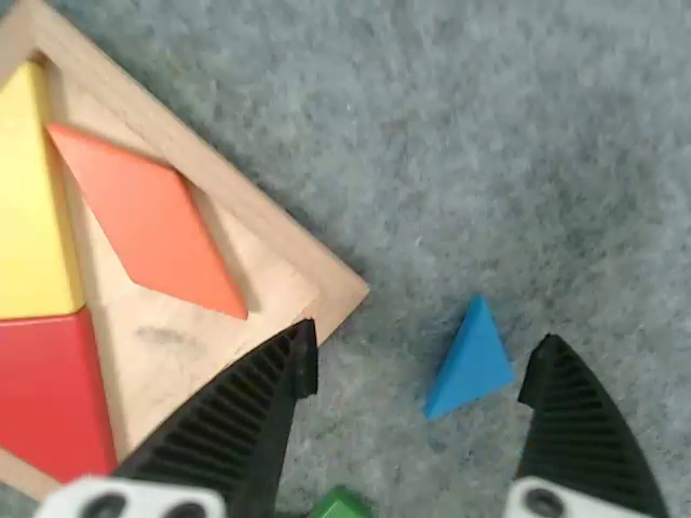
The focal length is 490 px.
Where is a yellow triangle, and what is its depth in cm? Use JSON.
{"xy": [27, 206], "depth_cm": 13.9}
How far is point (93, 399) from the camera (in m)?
0.156
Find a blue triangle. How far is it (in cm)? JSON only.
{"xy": [470, 362], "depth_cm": 17.1}
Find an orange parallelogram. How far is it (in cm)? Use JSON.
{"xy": [152, 221], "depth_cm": 14.8}
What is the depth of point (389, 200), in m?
0.164
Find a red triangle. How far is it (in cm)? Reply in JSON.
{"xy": [49, 400], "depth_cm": 15.3}
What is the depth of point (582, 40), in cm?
16.4
